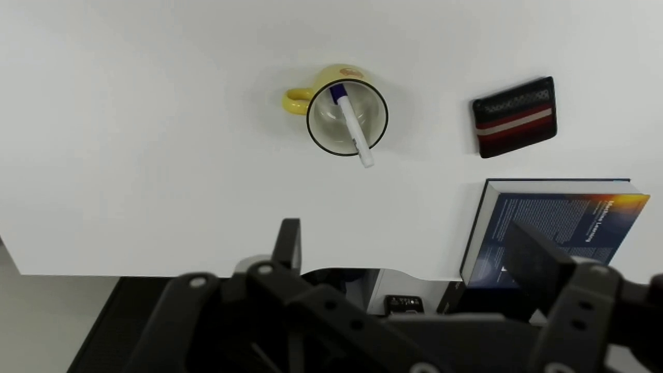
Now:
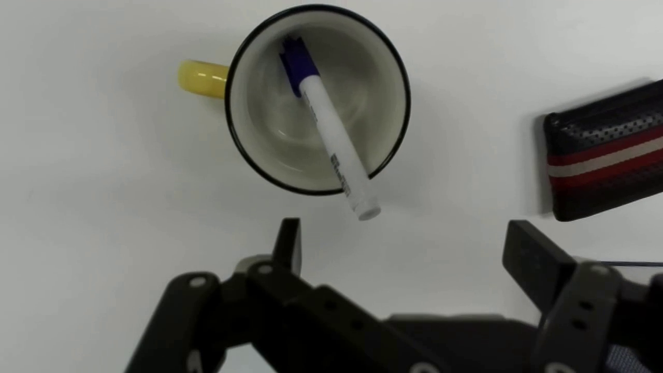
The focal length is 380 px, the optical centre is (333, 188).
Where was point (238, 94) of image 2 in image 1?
[311, 109]
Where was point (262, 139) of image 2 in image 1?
[319, 126]
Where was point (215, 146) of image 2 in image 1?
[293, 124]
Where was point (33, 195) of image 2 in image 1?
[204, 151]
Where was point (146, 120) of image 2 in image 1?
[258, 113]
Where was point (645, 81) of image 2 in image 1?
[534, 78]
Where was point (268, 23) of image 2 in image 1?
[325, 88]
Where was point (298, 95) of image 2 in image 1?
[337, 104]
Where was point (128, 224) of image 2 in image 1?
[249, 164]
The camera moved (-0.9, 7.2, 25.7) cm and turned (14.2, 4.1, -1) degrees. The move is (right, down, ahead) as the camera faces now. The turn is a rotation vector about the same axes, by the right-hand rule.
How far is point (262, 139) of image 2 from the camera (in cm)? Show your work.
In image 1: (319, 126)
Lens distortion: small
With the camera's turn undone = (319, 126) rotated by (-14.2, -4.1, 1) degrees = (292, 220)
Shift in y = 220 - 139 = 81 px
Pixels from centre = 220 - 188 = 32 px
Depth = (focal length * move down - pixels from centre * move ahead) / shift = (380 * 7.2 - 32 * 25.7) / 81 = (2736 - 822.4) / 81 = 1913.6 / 81 = 23.6 cm
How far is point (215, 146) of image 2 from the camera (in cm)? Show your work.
In image 1: (293, 124)
Lens distortion: small
With the camera's turn undone = (293, 124) rotated by (-14.2, -4.1, 1) degrees = (266, 218)
Shift in y = 218 - 146 = 72 px
Pixels from centre = 218 - 188 = 30 px
Depth = (focal length * move down - pixels from centre * move ahead) / shift = (380 * 7.2 - 30 * 25.7) / 72 = (2736 - 771) / 72 = 1965 / 72 = 27.3 cm
